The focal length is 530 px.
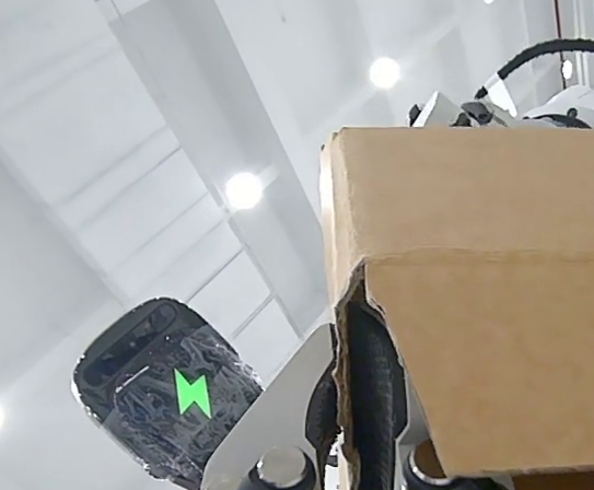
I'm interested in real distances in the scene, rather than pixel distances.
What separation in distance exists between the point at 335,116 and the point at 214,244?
173.7 centimetres

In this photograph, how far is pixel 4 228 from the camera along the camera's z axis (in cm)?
339.7

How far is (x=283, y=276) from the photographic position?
457.2 cm

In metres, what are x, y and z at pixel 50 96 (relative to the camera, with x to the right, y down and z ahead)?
(-1.371, -0.793, 3.366)

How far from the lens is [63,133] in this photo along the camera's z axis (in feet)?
11.151

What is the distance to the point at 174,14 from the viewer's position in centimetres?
416.7

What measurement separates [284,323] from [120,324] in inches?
158.07

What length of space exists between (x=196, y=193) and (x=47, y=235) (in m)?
0.952

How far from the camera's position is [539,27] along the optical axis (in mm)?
6771

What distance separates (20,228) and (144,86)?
1.150 meters

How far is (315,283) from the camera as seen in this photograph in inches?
187.04

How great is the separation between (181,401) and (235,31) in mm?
3982

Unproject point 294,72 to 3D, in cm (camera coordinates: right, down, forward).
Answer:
(-3.5, -137.9, 470.4)

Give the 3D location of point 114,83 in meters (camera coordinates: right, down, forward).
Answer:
(-1.098, -0.933, 3.590)

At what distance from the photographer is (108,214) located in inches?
138.91

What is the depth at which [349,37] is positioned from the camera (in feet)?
16.558

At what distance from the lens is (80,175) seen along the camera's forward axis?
3.440 m
